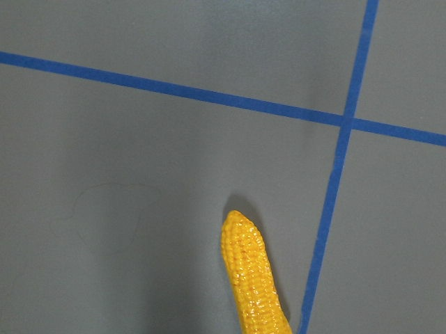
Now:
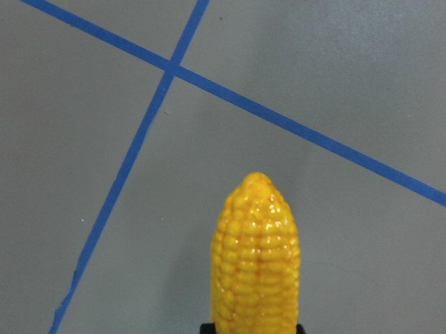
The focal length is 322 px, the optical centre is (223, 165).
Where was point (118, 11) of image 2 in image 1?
out of view
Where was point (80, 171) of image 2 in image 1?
out of view
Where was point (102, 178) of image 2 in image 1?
out of view
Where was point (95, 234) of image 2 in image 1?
out of view
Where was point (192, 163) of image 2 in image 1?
out of view
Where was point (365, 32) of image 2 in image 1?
out of view
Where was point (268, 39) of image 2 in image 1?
out of view
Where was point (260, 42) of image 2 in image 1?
out of view
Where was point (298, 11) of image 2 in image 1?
out of view
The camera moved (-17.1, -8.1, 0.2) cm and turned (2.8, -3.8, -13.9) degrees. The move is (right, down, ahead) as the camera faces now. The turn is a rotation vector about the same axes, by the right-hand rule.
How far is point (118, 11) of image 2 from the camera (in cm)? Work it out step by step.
Match in image 1: out of view, so can't triangulate
Depth: about 29.3 cm
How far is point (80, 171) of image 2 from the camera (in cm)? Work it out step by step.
Match in image 1: out of view, so can't triangulate
Depth: about 30.5 cm
